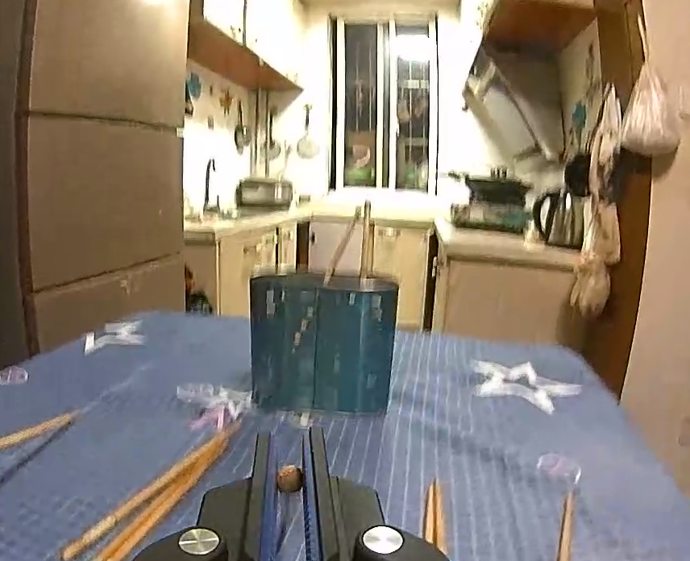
### What's the distance to the point at (510, 340) from the camera position in metres? Round it. Tell me briefly.
1.6 meters.

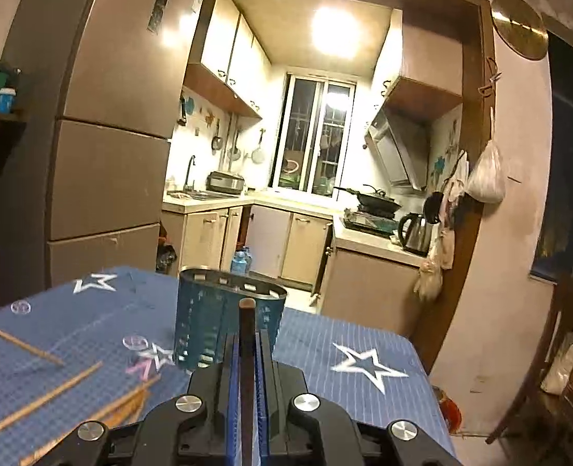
### What's the distance to the point at (405, 274) from the camera position in metres? Round it. Tell me briefly.
1.5 meters.

